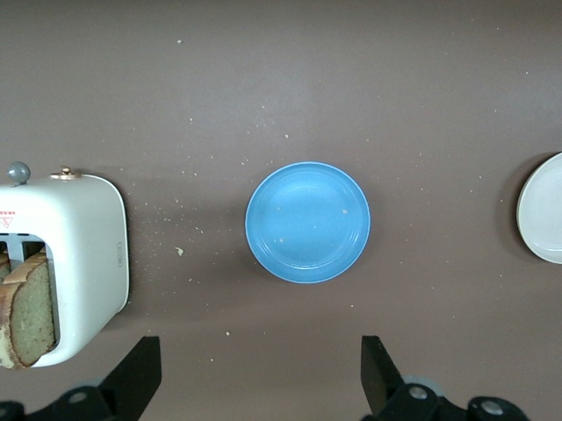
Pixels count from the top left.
Q1. Camera's-eye view: which sideways move, left or right, would carry the gripper clear of the toaster?
A1. Right.

Q2. Swinging the camera left or right: which one points it more at the toaster?
A2. Left.

